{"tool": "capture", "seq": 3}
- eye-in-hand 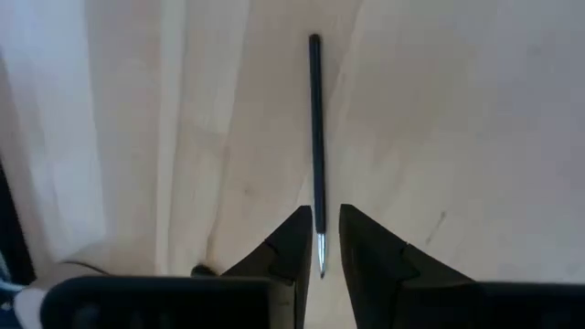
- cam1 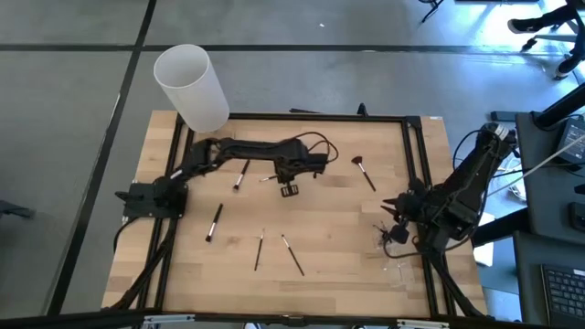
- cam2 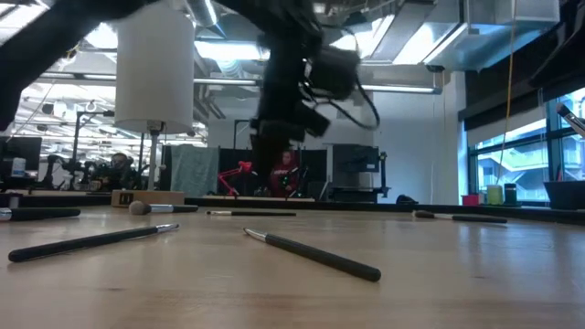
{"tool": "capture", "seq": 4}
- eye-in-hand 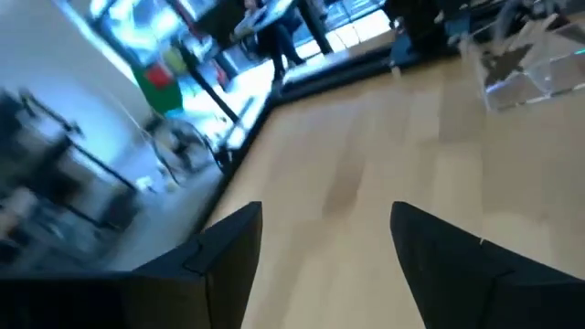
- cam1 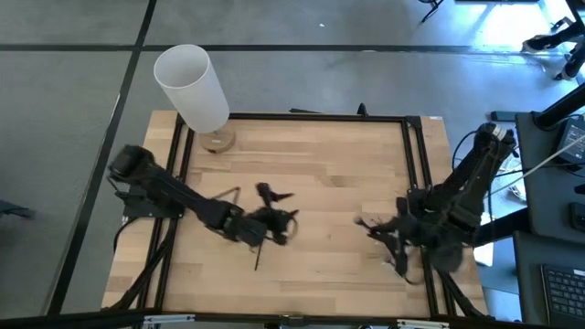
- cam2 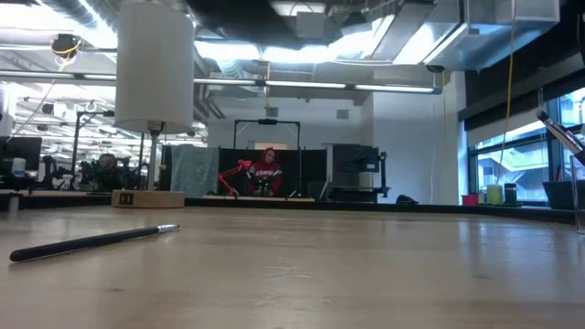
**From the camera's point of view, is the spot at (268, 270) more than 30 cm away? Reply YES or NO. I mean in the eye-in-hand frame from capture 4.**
YES

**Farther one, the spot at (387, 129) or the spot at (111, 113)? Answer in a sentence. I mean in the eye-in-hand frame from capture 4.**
The spot at (111, 113) is the more distant one.

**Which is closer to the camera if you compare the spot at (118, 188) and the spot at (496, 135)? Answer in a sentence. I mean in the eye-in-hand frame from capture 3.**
Pretty sure it's the spot at (496, 135).

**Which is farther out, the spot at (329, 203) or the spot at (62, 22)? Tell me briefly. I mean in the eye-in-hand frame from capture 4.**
The spot at (62, 22), I'd say.

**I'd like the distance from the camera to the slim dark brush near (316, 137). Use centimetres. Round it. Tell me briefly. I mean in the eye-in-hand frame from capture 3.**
About 15 cm.

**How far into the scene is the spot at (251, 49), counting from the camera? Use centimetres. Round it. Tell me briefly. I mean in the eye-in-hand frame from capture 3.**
About 14 cm.

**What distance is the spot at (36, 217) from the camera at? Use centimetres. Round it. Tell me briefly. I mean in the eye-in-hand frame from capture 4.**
290 cm.

